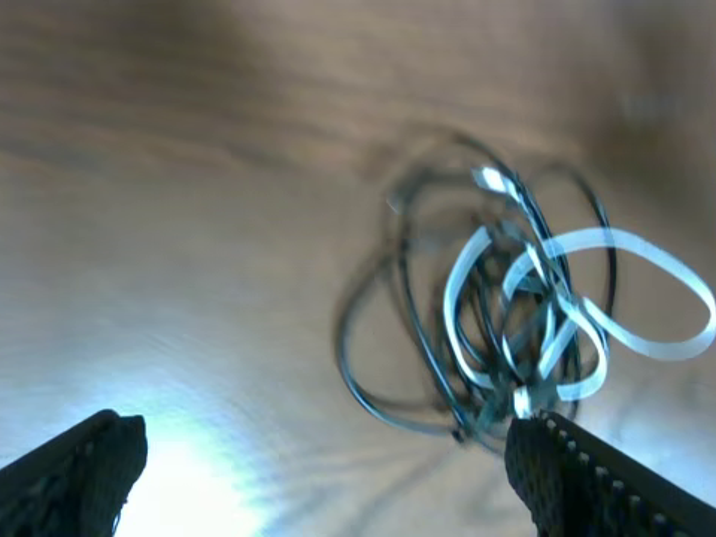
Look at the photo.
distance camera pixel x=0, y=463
about 19.7 cm

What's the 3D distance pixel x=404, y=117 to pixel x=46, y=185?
about 19.6 cm

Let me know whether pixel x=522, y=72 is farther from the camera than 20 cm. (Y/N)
Y

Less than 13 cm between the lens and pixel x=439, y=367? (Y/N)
N

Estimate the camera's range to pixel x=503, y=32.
about 33.2 cm

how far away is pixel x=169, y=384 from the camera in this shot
about 23.0 cm

